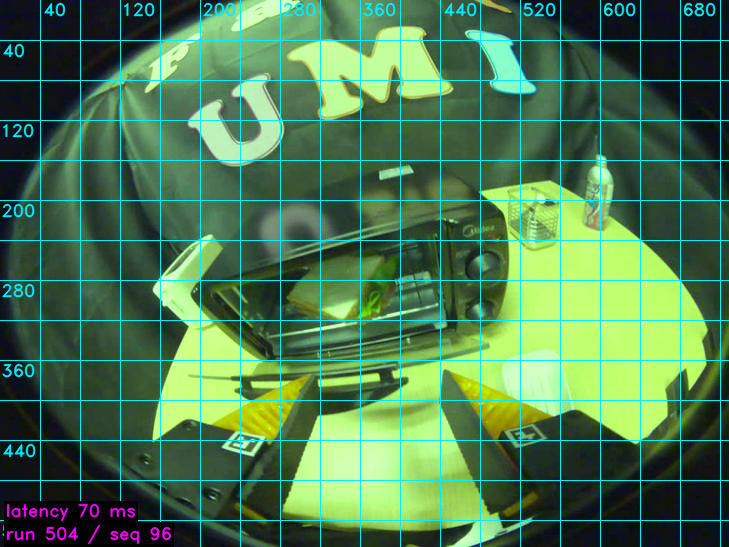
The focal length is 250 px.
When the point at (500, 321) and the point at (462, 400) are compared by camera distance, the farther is the point at (500, 321).
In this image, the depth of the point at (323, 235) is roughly 22 cm.
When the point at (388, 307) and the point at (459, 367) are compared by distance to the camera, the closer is the point at (459, 367).
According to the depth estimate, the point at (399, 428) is 23 cm from the camera.
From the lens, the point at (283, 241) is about 24 cm away.
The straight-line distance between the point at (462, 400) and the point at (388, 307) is 23 cm.
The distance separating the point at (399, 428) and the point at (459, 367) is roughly 12 cm.
